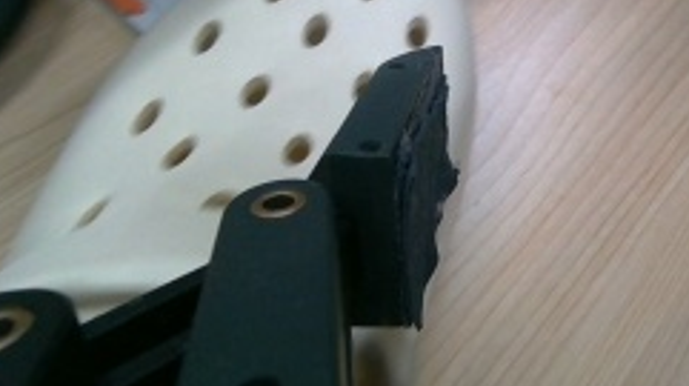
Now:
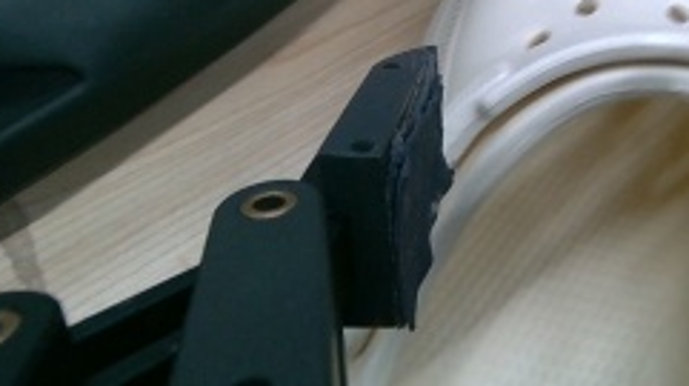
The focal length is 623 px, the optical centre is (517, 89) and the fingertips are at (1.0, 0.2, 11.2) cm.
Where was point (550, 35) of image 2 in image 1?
[108, 205]
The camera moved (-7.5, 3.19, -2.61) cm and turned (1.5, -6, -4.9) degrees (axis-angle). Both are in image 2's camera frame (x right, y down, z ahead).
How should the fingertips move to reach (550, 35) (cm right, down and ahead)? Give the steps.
Match in image 1: (108, 205)
Lens distortion: small
Without the rotation = (108, 205) rotated by (-1.5, 6, 4.9) degrees = (186, 184)
Shift in x = 186 - 550 = -364 px
Pixels from centre = 186 - 517 = -331 px
Depth = (focal length · move right - pixels from centre · move ahead) / shift = (623 · (-7.5) - (-331) · (-2.61)) / (-364) = (-4672.5 - 863.91) / (-364) = -5536.41 / (-364) = 15.2 cm
Right of the camera = (x - centre x) · depth / focal length = (550 - 517) · 15.2 / 623 = 0.8 cm
Down from the camera = (y - centre y) · depth / focal length = (35 - 89) · 15.2 / 623 = -1.3 cm
Offset = (right, down, depth) - fingertips = (0.8, -1.3, 15.2) - (1.0, 0.2, 11.2) = (-0.2, -1.5, 4.0) cm
Would closing now pinch that exact spot? no
